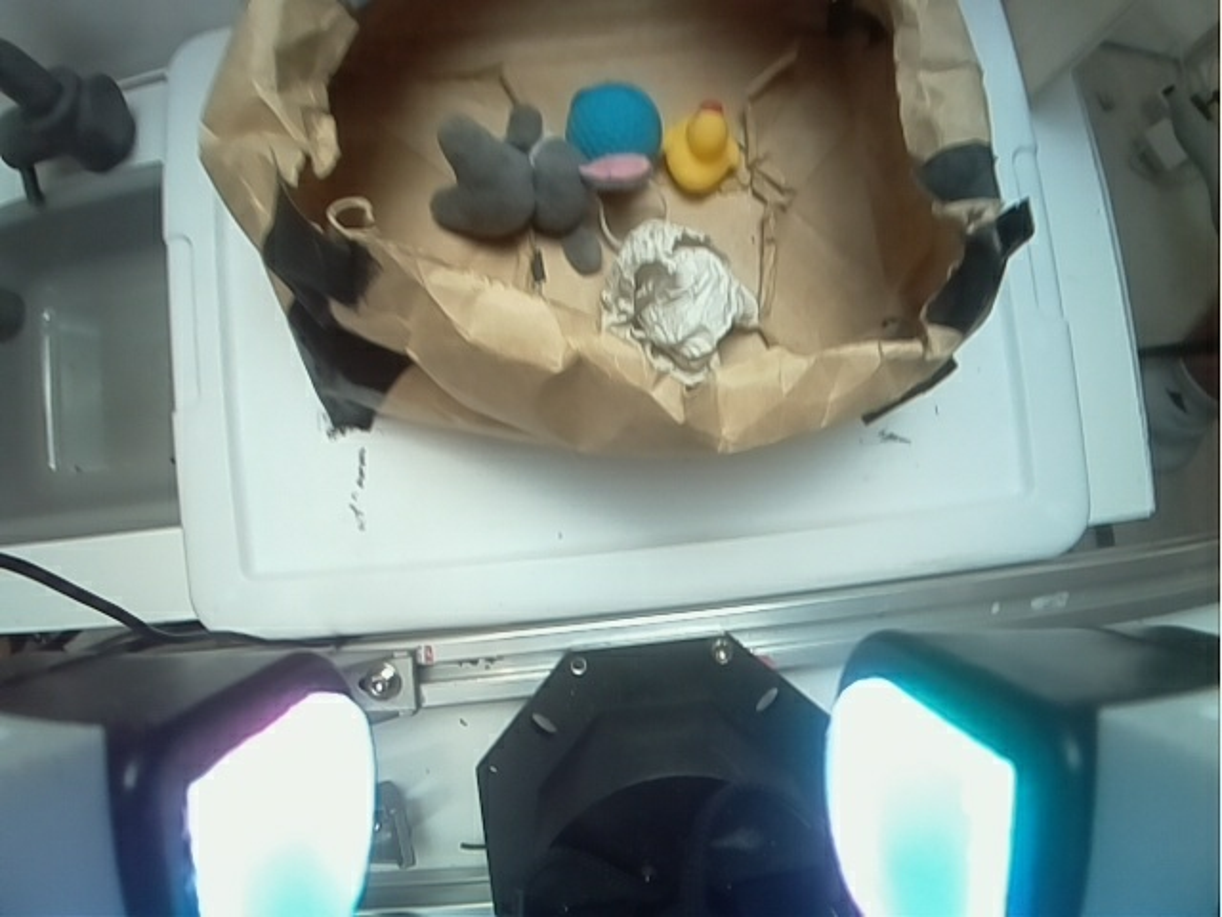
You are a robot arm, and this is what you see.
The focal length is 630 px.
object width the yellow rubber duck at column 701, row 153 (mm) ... 30
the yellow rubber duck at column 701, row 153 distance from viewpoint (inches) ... 10.5
